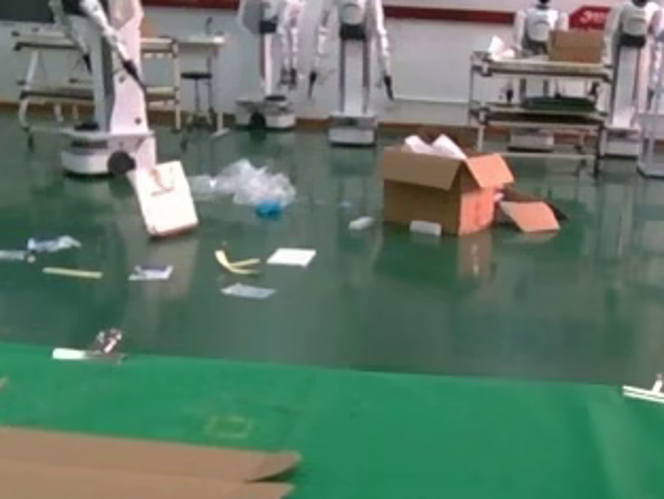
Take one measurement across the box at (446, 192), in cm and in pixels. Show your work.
Physical span: about 61.1 cm
Endpoints: (385, 187), (495, 196)
Apparent span = sqrt((495 - 385)^2 + (196 - 187)^2) = 110 px
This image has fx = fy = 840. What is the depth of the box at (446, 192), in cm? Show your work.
Depth = focal length * physical span / apparent span = 840 * 61.1 / 110 = 466.6 cm
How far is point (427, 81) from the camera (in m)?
7.09
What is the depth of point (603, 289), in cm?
382.8
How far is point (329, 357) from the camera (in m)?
2.91
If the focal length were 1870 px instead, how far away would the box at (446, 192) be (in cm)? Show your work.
Depth = focal length * physical span / apparent span = 1870 * 61.1 / 110 = 1038.7 cm
